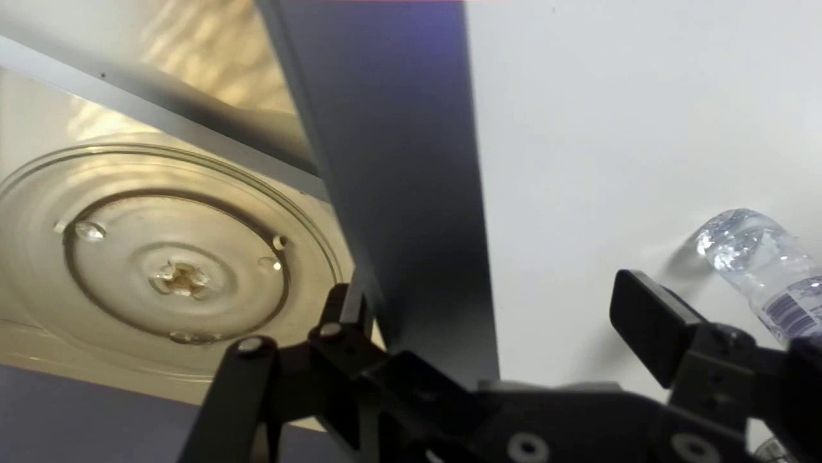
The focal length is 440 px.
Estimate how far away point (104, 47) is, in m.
0.293
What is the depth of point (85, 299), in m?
0.380
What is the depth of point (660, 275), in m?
0.475
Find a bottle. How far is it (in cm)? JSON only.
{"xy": [754, 253], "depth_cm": 39.2}
